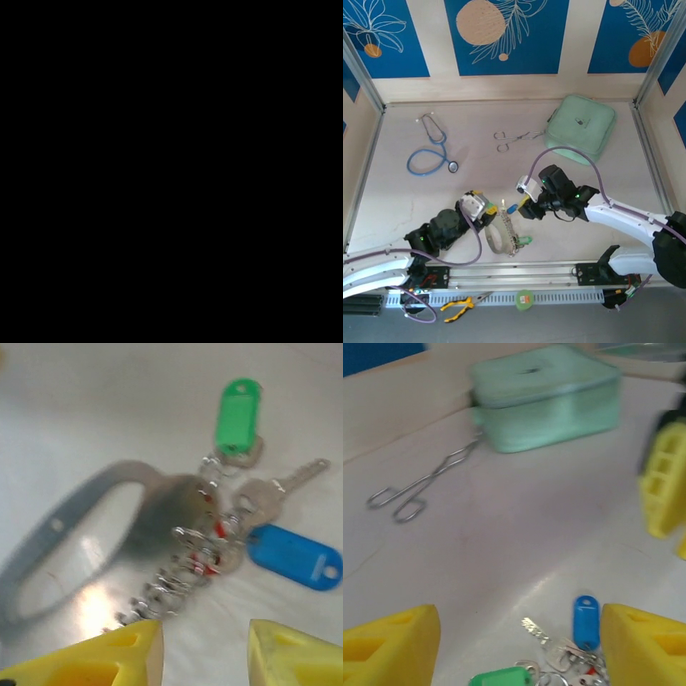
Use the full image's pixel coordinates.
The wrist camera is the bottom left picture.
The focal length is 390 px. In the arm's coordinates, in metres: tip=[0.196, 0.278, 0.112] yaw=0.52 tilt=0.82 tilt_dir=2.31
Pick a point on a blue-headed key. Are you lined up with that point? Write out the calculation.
Blue-headed key: pixel (294, 555)
Going straight down, the gripper lands at: (250, 636)
Offset right in the picture ≈ 0.023 m
Offset up in the picture ≈ 0.038 m
Picture right, in the arm's axes = (cos(yaw), sin(yaw)) = (cos(0.52), sin(0.52)) = (0.868, 0.497)
Picture up, in the arm's axes = (-sin(yaw), cos(yaw)) = (-0.497, 0.868)
Move = offset right × picture right + offset up × picture up = 0.023 × (0.868, 0.497) + 0.038 × (-0.497, 0.868) = (0.001, 0.044) m
New position = tip + move = (0.196, 0.278) + (0.001, 0.044) = (0.197, 0.322) m
Distance to move = √(0.001² + 0.044²) = 0.044 m
Lined up (within 0.02 m)? 0.044 ≥ 0.02, so no
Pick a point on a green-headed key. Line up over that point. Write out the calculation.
Green-headed key: pixel (237, 420)
Going straight down, the gripper lands at: (250, 636)
Offset right in the picture ≈ -0.004 m
Offset up in the picture ≈ 0.114 m
Picture right, in the arm's axes = (cos(yaw), sin(yaw)) = (cos(0.52), sin(0.52)) = (0.868, 0.497)
Picture up, in the arm's axes = (-sin(yaw), cos(yaw)) = (-0.497, 0.868)
Move = offset right × picture right + offset up × picture up = -0.004 × (0.868, 0.497) + 0.114 × (-0.497, 0.868) = (-0.060, 0.097) m
New position = tip + move = (0.196, 0.278) + (-0.060, 0.097) = (0.136, 0.375) m
Distance to move = √((-0.060)² + 0.097²) = 0.114 m
Lined up before the move (within 0.02 m)? 0.114 ≥ 0.02, so no
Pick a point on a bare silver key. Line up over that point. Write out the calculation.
Bare silver key: pixel (282, 484)
Going straight down, the gripper lands at: (250, 636)
Offset right in the picture ≈ 0.020 m
Offset up in the picture ≈ 0.076 m
Picture right, in the arm's axes = (cos(yaw), sin(yaw)) = (cos(0.52), sin(0.52)) = (0.868, 0.497)
Picture up, in the arm's axes = (-sin(yaw), cos(yaw)) = (-0.497, 0.868)
Move = offset right × picture right + offset up × picture up = 0.020 × (0.868, 0.497) + 0.076 × (-0.497, 0.868) = (-0.020, 0.076) m
New position = tip + move = (0.196, 0.278) + (-0.020, 0.076) = (0.176, 0.354) m
Distance to move = √((-0.020)² + 0.076²) = 0.079 m
Lined up before the move (within 0.02 m)? 0.079 ≥ 0.02, so no
